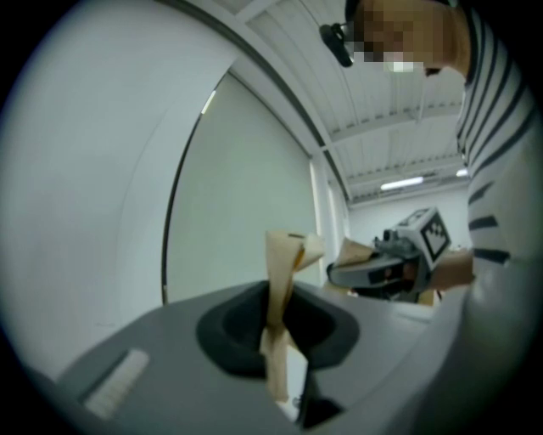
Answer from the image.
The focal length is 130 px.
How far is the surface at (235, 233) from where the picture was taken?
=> 55.6 cm.
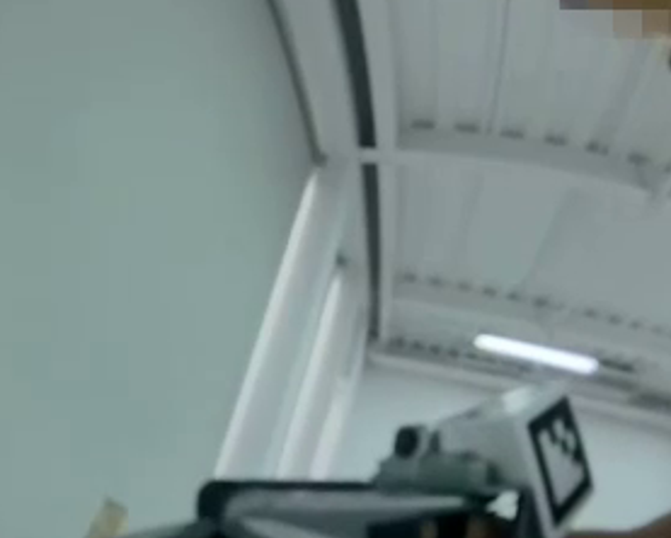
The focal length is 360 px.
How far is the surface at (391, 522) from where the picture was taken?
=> 12.0 cm.
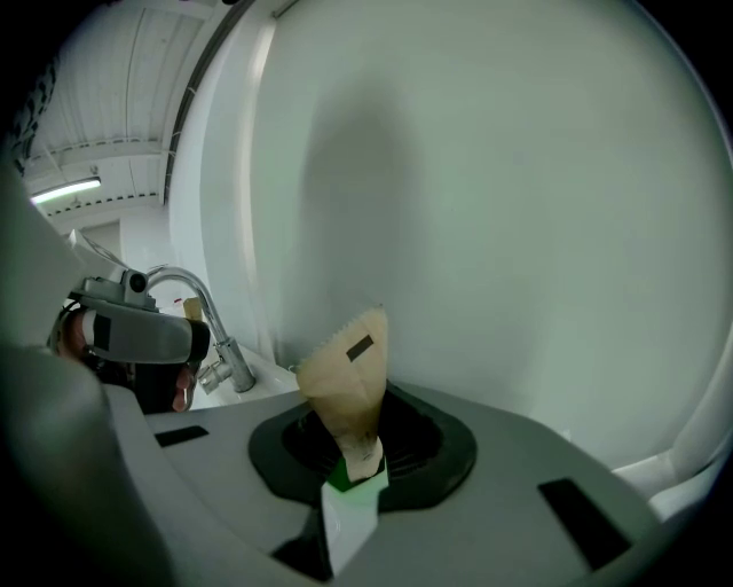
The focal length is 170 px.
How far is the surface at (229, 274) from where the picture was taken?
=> 45.7 cm.
